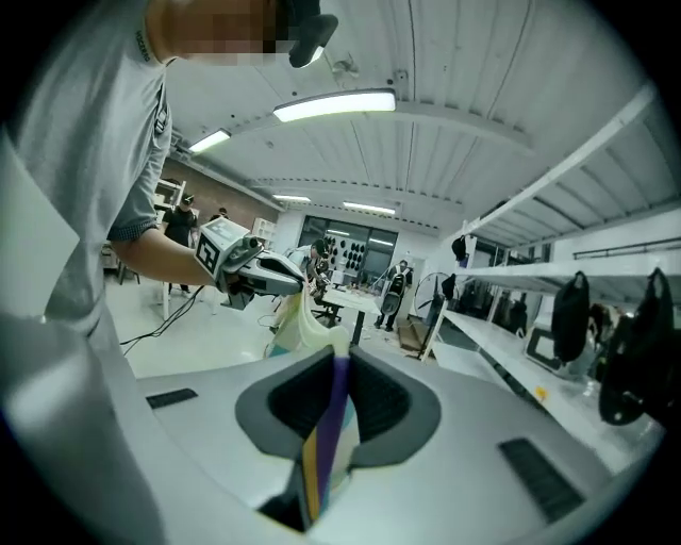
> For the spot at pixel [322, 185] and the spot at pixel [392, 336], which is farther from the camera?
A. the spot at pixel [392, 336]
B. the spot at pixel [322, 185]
B
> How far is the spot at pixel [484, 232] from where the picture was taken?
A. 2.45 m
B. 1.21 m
B
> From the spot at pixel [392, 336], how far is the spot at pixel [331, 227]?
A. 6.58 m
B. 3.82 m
B
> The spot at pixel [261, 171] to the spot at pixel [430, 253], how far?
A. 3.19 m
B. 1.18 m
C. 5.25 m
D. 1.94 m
C
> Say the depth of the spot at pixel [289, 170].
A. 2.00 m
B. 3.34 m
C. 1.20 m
B
